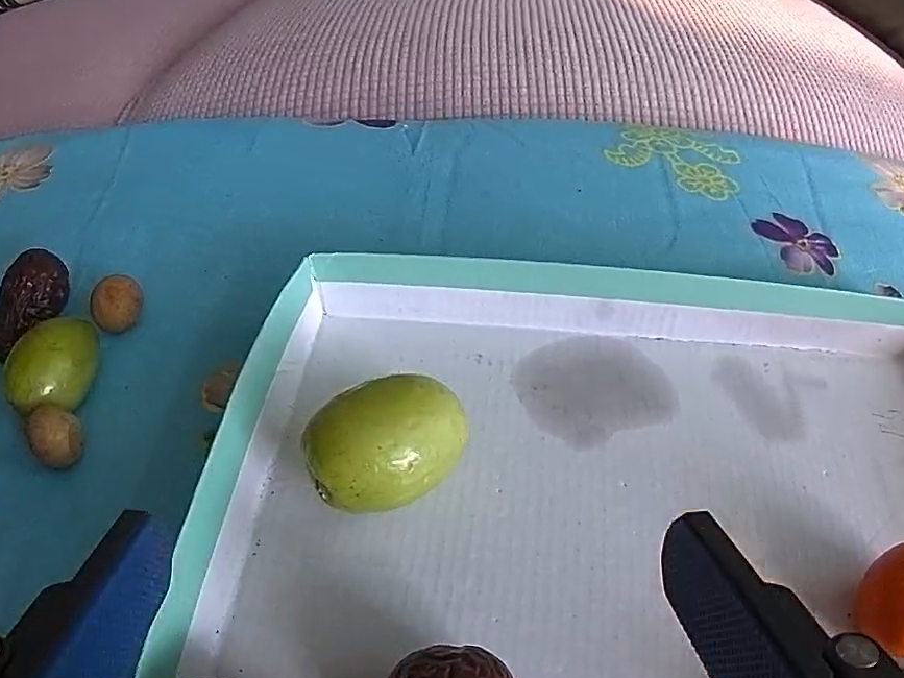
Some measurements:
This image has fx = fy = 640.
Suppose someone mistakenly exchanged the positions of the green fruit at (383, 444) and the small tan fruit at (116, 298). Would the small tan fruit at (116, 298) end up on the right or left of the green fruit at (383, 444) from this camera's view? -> Right.
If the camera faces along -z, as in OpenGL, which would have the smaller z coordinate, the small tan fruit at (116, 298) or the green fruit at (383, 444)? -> The small tan fruit.
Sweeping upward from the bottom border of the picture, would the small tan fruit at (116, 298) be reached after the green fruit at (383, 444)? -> Yes.
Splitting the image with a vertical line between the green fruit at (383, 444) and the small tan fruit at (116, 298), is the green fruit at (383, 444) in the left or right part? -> Right.
